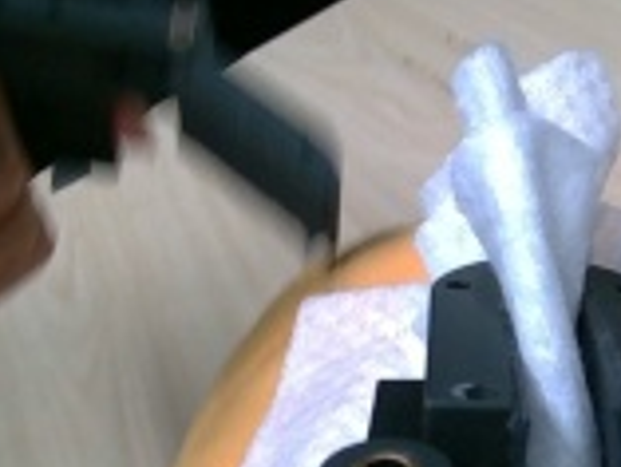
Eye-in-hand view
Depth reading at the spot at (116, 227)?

17 inches

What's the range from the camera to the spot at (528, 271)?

4 inches

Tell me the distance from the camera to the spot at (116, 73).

7 inches

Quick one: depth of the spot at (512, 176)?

4 inches

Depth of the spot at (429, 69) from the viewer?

17 inches

